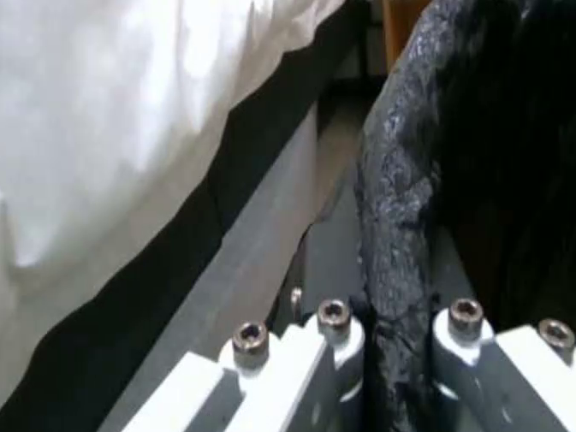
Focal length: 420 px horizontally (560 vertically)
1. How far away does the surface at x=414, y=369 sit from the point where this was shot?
8.7 cm
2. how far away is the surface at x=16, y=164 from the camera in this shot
20.4 cm
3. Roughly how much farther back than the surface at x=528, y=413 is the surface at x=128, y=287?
29.1 cm
